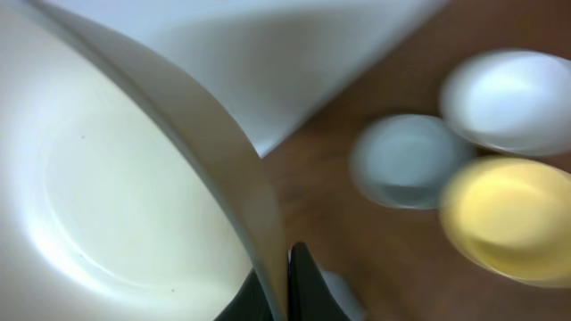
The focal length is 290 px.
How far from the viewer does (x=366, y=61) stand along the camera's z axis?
468 mm

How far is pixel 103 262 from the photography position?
144mm

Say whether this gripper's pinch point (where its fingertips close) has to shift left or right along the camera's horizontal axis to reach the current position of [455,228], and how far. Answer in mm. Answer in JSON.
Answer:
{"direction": "right", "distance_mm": 205}

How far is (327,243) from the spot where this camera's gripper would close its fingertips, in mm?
338

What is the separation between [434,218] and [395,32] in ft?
0.96

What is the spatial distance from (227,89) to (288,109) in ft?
0.40

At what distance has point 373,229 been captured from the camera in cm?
38.9

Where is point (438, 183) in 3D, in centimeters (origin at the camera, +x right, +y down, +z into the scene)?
(19.6, 3.0, 36.3)

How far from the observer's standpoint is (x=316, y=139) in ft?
1.55

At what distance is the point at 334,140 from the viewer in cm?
45.6

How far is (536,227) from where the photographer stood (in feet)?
1.00

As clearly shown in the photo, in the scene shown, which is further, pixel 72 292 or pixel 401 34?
pixel 401 34

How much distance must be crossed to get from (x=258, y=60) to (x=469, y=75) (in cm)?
28.1

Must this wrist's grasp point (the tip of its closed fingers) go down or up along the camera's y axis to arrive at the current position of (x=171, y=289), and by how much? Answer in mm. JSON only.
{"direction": "down", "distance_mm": 29}

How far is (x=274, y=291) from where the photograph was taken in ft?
0.21

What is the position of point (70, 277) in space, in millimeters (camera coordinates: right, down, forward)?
(-105, 59, 142)

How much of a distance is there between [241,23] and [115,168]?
26.6 cm

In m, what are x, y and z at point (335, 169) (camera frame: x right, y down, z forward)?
(0.080, 0.016, 0.440)

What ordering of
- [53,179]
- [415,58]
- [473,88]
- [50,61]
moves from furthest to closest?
[415,58]
[473,88]
[53,179]
[50,61]

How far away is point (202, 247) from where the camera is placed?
132 millimetres

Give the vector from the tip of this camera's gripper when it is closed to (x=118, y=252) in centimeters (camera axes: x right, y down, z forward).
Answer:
(-8.1, 1.1, 4.6)

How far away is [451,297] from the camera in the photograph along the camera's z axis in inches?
12.82

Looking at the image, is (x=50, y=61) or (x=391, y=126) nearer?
(x=50, y=61)

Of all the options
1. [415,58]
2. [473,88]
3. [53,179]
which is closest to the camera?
[53,179]

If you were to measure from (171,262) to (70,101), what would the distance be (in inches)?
3.27

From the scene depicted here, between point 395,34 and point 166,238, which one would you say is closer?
point 166,238

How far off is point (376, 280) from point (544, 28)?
0.38 meters
